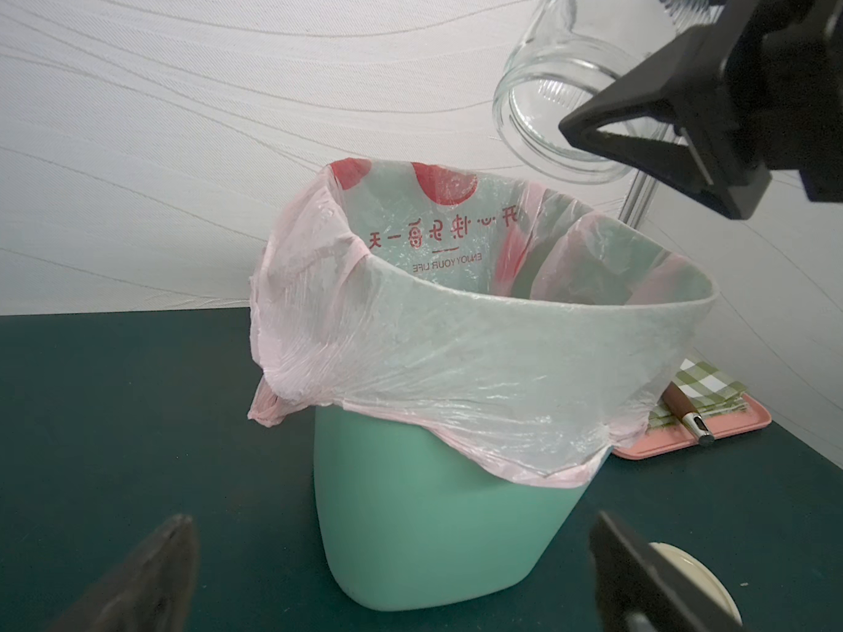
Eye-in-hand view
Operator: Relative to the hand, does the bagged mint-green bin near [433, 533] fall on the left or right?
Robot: right
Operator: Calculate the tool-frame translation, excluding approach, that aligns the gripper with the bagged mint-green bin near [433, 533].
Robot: right by 2.4 cm / down by 13.2 cm
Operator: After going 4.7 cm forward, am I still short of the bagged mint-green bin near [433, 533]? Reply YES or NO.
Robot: YES
